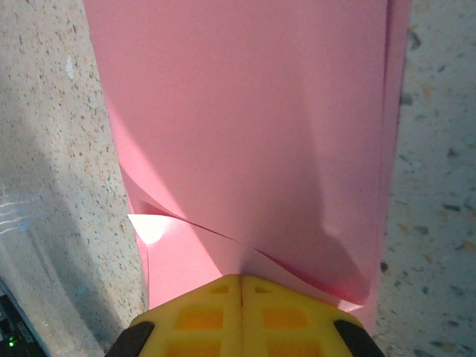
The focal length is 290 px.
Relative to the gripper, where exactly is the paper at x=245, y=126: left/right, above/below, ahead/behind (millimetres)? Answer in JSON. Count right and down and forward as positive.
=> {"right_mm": 0, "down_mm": -50, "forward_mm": 10}
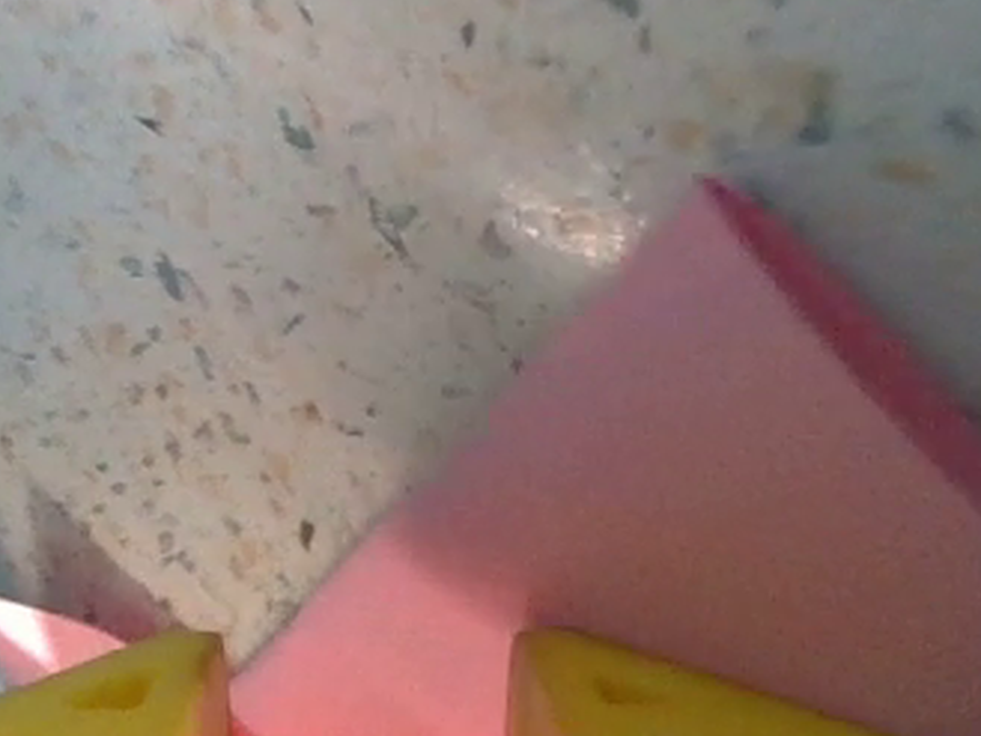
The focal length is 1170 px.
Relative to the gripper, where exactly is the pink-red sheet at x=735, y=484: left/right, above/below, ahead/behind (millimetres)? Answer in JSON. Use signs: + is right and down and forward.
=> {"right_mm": 25, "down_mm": -24, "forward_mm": -4}
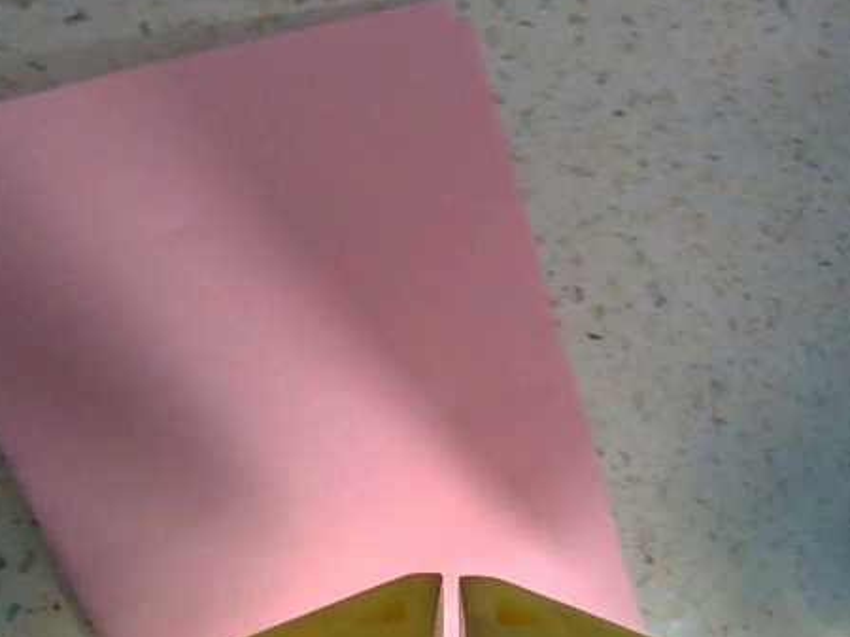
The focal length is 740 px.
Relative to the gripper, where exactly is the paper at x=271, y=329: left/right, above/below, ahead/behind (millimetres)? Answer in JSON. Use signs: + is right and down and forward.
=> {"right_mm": -30, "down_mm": -20, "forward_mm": 41}
